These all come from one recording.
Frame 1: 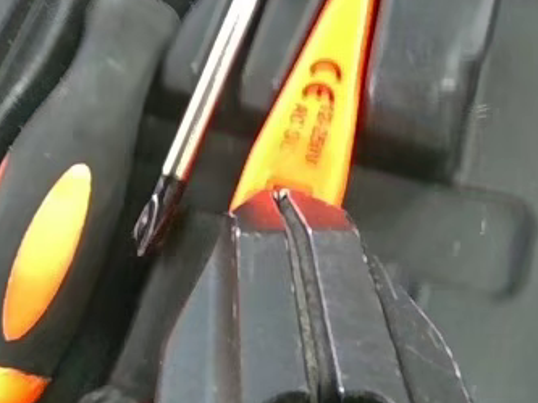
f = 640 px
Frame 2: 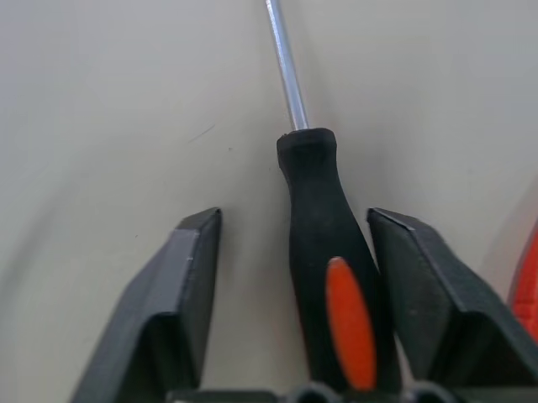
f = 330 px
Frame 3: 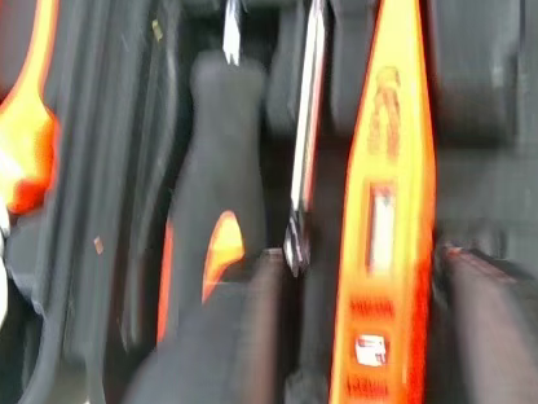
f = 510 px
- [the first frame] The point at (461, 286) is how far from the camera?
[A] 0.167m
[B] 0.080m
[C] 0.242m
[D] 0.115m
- D
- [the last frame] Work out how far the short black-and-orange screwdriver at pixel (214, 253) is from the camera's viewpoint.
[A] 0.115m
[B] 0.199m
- A
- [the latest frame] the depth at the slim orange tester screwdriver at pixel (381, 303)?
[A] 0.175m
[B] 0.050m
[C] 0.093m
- C
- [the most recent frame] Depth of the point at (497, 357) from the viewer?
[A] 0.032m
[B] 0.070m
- B
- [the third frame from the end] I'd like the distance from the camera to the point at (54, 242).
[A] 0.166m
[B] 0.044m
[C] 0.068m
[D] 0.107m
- D
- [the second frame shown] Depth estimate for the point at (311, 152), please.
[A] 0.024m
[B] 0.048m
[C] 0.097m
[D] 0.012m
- C
